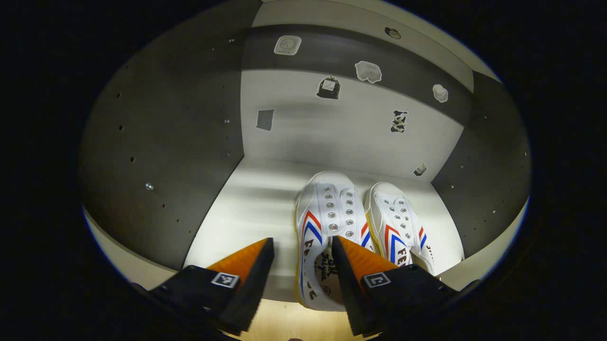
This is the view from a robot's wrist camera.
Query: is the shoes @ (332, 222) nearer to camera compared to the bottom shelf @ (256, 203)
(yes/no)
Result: Yes.
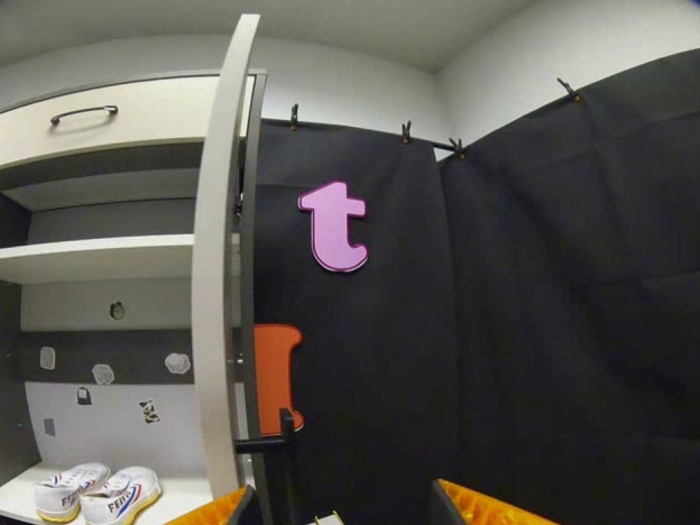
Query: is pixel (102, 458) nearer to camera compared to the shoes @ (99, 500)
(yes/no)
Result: No.
